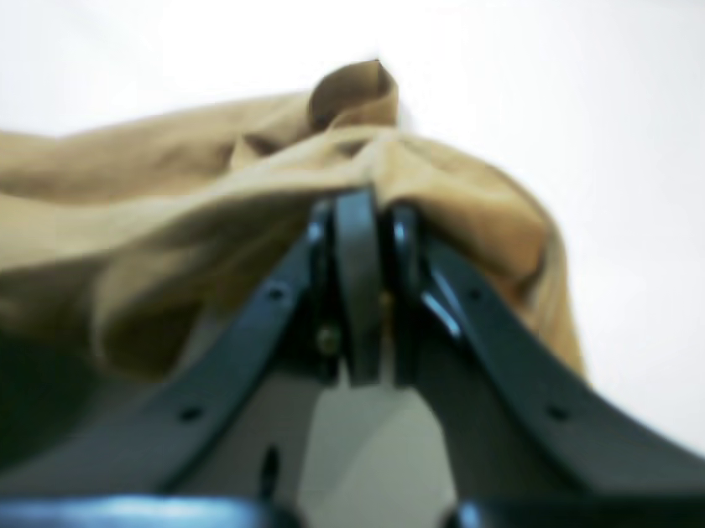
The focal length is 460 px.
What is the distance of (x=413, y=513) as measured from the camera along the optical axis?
229mm

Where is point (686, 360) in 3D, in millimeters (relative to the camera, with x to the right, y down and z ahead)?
(197, 57, 260)

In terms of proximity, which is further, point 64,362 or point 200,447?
point 64,362

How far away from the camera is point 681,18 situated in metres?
0.407

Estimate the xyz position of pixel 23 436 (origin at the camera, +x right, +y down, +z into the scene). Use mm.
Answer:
(-162, 85, 236)

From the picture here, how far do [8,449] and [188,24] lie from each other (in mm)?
341

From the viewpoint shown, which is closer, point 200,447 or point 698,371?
point 200,447

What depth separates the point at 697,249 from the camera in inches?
11.56

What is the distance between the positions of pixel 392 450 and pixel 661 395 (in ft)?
0.512

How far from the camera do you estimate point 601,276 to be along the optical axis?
0.939 feet

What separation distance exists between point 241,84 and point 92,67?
12.2cm

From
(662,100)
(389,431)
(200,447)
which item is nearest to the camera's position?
(200,447)

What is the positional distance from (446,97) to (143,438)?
355 mm

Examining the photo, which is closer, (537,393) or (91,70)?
(537,393)

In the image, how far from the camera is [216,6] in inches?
16.24

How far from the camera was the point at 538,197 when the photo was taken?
315 mm

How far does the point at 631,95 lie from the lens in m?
0.359

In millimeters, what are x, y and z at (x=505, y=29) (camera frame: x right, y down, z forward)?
(137, -209, 398)

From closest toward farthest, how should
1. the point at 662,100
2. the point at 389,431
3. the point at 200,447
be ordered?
the point at 200,447, the point at 389,431, the point at 662,100

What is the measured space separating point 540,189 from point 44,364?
1.043 feet

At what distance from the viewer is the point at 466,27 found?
1.310 feet

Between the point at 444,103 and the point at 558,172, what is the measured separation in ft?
0.337

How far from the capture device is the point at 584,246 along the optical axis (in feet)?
0.971
